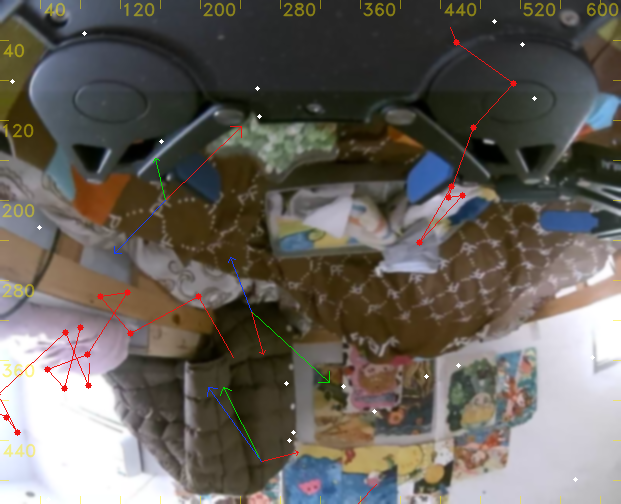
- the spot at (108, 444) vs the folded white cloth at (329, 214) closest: The folded white cloth at (329, 214).
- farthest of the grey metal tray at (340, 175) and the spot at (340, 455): The spot at (340, 455).
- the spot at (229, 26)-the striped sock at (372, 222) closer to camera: The spot at (229, 26).
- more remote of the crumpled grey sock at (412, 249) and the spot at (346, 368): The spot at (346, 368).
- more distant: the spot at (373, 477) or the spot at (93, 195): The spot at (373, 477).
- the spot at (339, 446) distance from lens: 1.169m.
